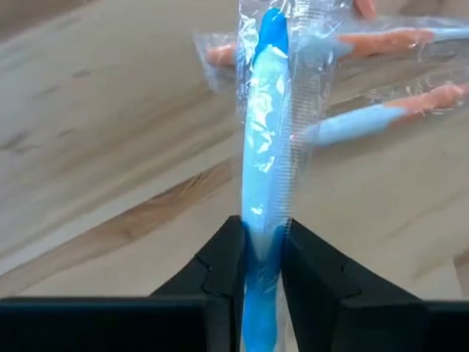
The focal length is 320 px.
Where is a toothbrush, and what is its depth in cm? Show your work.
Location: (265, 204)
Edge pixels: (242, 179), (285, 181)
Size in pixels = sqrt((285 - 242)**2 + (181 - 179)**2) = 43 px
Real size ~ 1.3 cm
Distance = focal length * real size / size in pixels = 320 * 1.3 / 43 = 9.7 cm
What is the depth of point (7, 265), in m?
0.152
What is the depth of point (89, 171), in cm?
15.0
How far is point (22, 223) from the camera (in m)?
0.149
